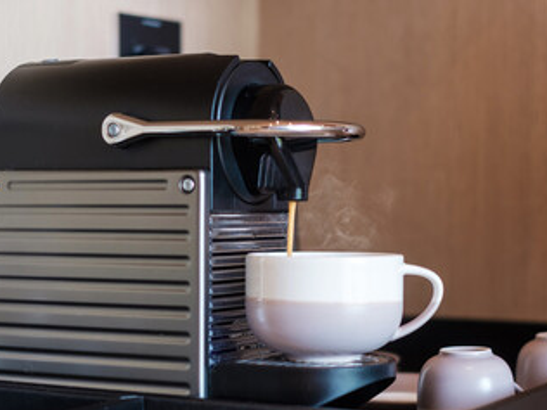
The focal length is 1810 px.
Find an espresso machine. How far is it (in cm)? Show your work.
Position in the image: (148, 227)
Edges: (61, 61), (234, 397)
Apparent size = sqrt((234 - 61)**2 + (397 - 61)**2) = 378 px
Physical size ~ 25.4 cm
Depth = focal length * physical size / apparent size = 1810 * 25.4 / 378 = 121.6 cm
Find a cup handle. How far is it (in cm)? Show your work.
Position in the image: (428, 307)
Edges: (411, 333), (430, 270)
Apparent size = sqrt((430 - 411)**2 + (333 - 270)**2) = 66 px
Physical size ~ 4.3 cm
Depth = focal length * physical size / apparent size = 1810 * 4.3 / 66 = 117.9 cm
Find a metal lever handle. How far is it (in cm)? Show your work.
Position in the image: (227, 127)
Edges: (102, 127), (362, 130)
Apparent size = sqrt((362 - 102)**2 + (130 - 127)**2) = 260 px
Physical size ~ 17.0 cm
Depth = focal length * physical size / apparent size = 1810 * 17.0 / 260 = 118.3 cm
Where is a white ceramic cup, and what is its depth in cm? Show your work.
Position in the image: (331, 301)
Edges: (246, 303), (440, 301)
Apparent size = sqrt((440 - 246)**2 + (303 - 301)**2) = 194 px
Physical size ~ 12.3 cm
Depth = focal length * physical size / apparent size = 1810 * 12.3 / 194 = 114.8 cm
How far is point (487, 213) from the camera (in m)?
1.74
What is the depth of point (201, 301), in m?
1.18
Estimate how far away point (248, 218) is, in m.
1.23
